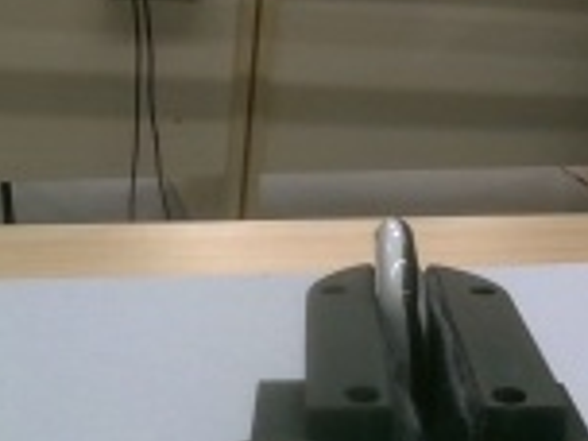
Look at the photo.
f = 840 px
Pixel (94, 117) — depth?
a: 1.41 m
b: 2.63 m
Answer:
a
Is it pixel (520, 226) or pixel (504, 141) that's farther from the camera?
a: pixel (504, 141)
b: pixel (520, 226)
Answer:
a
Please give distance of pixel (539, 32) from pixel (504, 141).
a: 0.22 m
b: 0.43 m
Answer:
a
